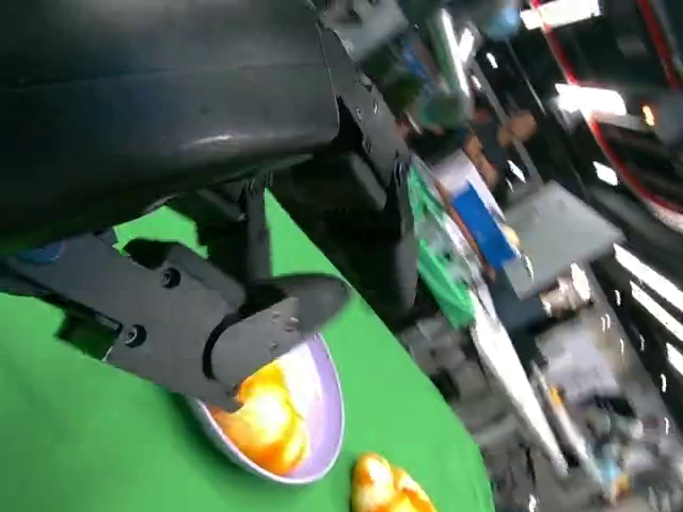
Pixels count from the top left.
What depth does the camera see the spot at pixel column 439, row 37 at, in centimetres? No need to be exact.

Approximately 158 centimetres.

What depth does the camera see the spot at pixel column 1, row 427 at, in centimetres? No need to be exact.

Approximately 19 centimetres.

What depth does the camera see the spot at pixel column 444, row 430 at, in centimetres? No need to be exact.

Approximately 70 centimetres.

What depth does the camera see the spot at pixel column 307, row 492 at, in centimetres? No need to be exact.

Approximately 34 centimetres.

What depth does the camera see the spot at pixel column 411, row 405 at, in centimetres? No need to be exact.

Approximately 63 centimetres.

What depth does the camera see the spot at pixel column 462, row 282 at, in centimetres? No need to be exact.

Approximately 119 centimetres.

